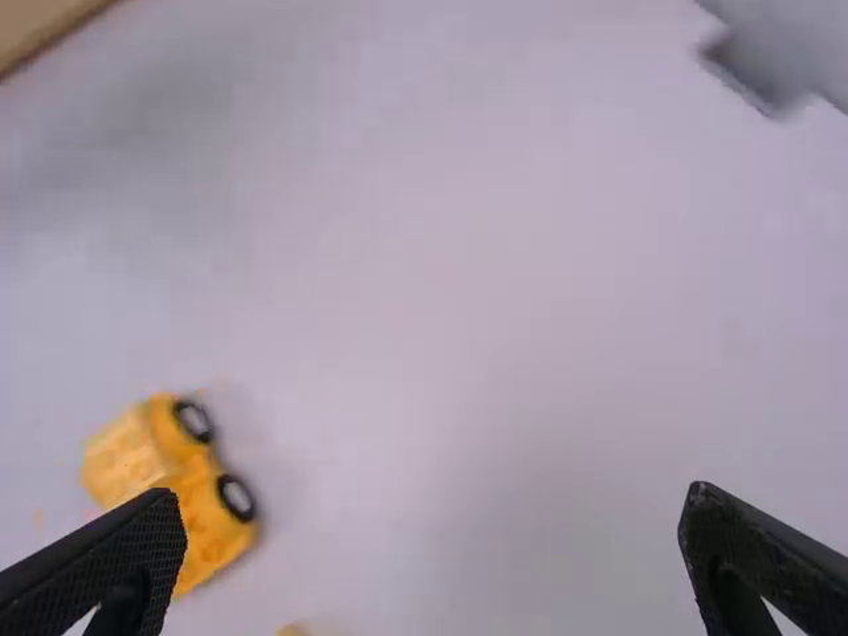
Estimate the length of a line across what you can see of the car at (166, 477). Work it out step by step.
Physical size ≈ 8.8 cm
Opposite edges: (121, 417), (231, 561)
Apparent size = √((231 - 121)² + (561 - 417)²) = 181 px
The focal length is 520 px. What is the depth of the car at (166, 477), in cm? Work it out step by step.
Distance from the camera = focal length · physical size / apparent size = 520 · 8.8 / 181 = 25.3 cm
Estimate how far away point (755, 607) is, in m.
0.08
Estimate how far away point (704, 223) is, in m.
0.28
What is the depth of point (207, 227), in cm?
31.9
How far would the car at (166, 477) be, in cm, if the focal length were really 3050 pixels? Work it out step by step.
Distance from the camera = focal length · physical size / apparent size = 3050 · 8.8 / 181 = 148.3 cm
